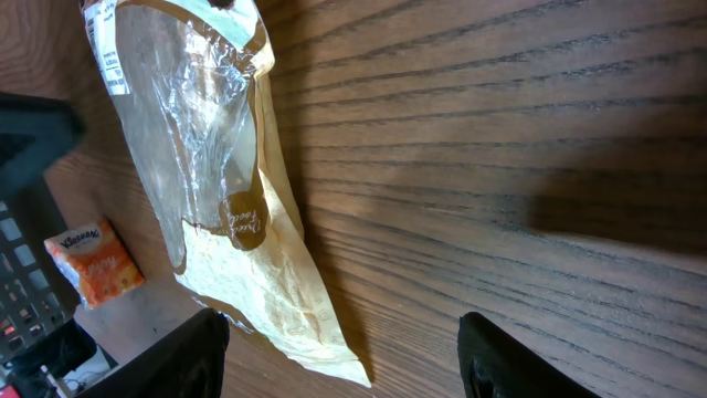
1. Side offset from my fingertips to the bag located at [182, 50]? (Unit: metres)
Left by 0.062 metres.
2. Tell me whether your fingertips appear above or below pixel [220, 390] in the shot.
Above.
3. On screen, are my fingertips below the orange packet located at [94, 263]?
Yes.
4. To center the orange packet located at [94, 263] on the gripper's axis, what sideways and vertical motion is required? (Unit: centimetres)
Left by 23.8 centimetres, then down by 12.0 centimetres.
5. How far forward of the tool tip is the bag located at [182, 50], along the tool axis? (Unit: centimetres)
6.9 centimetres.
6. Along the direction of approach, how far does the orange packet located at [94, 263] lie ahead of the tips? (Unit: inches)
7.8 inches.
